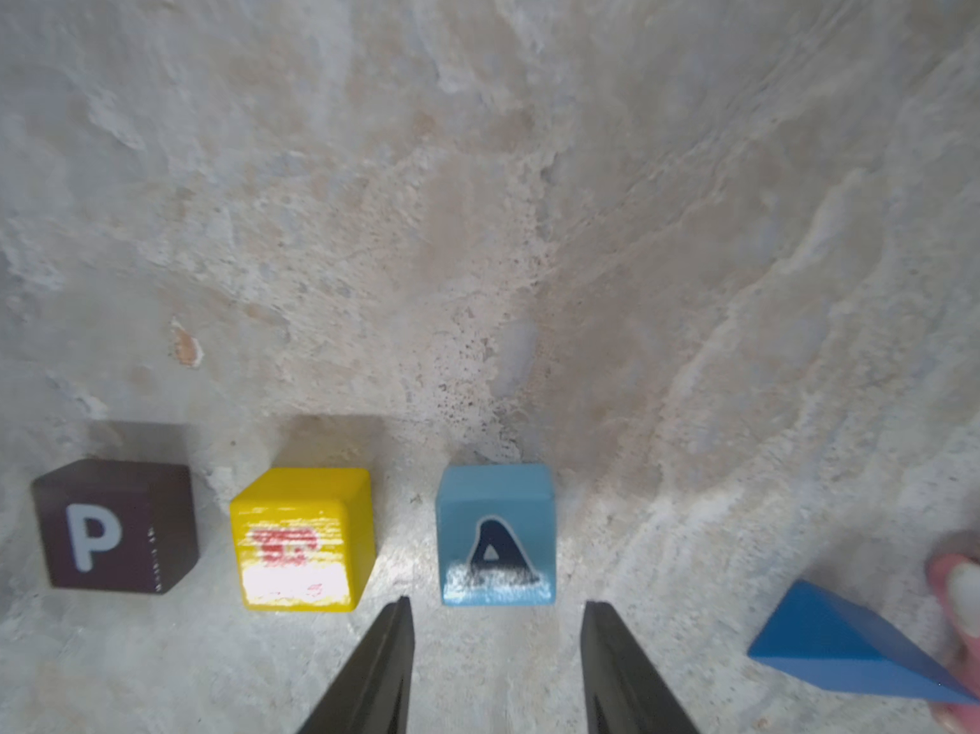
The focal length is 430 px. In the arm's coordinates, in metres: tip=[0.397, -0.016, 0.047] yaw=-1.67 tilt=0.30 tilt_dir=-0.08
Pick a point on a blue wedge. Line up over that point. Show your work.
Blue wedge: at (842, 647)
Where the gripper would land: (499, 585)
Gap right in the image ~ 0.087 m
Gap up in the image ~ -0.015 m
Image right, in the arm's axes = (cos(yaw), sin(yaw)) = (cos(-1.67), sin(-1.67)) = (-0.099, -0.995)
Image up, in the arm's axes = (-sin(yaw), cos(yaw)) = (0.995, -0.099)
Move = gap right * image right + gap up * image up = 0.087 * (-0.099, -0.995) + (-0.015) * (0.995, -0.099) = (-0.024, -0.085) m
Goal = tip + move = (0.397, -0.016) + (-0.024, -0.085) = (0.373, -0.101) m
Distance to move = sqrt((-0.024)**2 + (-0.085)**2) = 0.088 m
Lined up before moving (within 0.02 m)? 0.088 >= 0.02, so no
